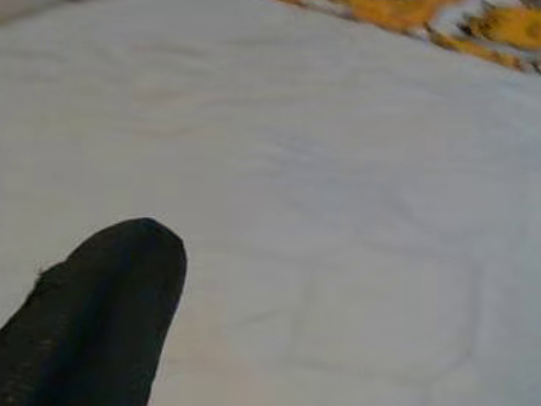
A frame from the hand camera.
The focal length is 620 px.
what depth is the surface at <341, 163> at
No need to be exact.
0.57 meters.
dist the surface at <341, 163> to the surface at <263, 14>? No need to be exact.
0.46 meters.
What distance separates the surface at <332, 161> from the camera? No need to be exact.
0.57 meters.
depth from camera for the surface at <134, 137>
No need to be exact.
0.68 meters.
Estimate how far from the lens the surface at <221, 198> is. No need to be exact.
0.55 meters.
